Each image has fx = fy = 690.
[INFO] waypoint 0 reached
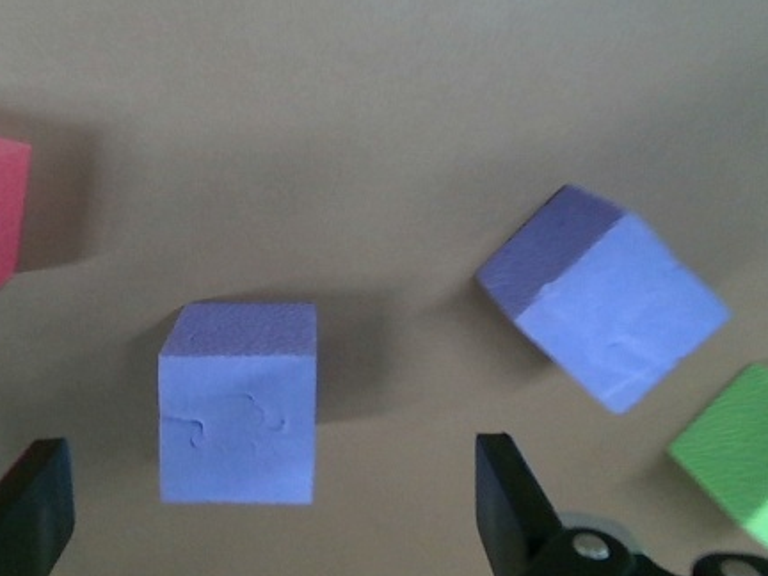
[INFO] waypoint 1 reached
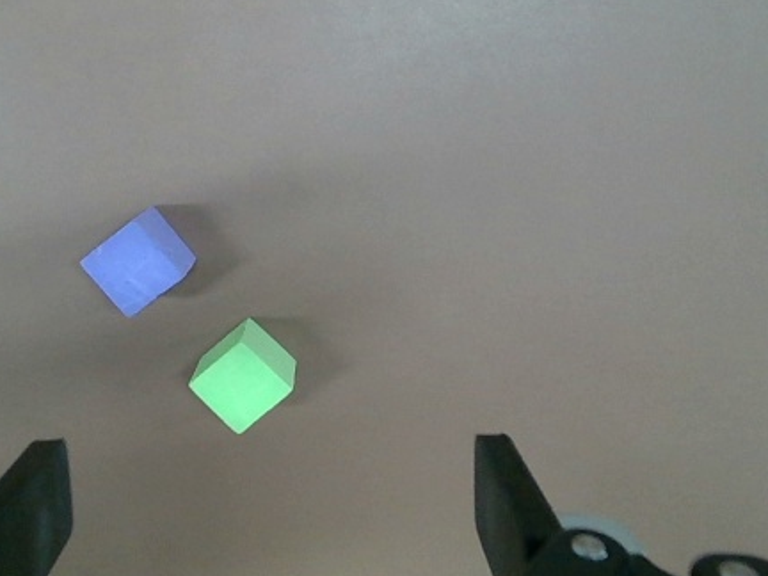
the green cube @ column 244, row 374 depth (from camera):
549 millimeters
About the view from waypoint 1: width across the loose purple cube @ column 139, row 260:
74 millimeters
